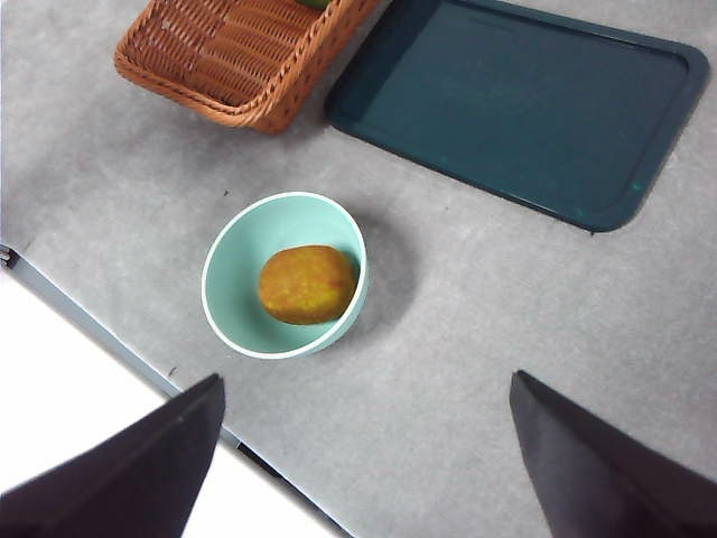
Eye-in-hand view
Distance from the fingertips to the basket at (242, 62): 44.5 cm.
Moving straight along its axis, the tool tip reaches the level of the bowl at (282, 221) after 26.4 cm.
The gap between the jaw tips and the round orange-brown fruit is about 22.1 cm.
From the fingertips, the distance to the tray at (553, 112) comes to 33.3 cm.
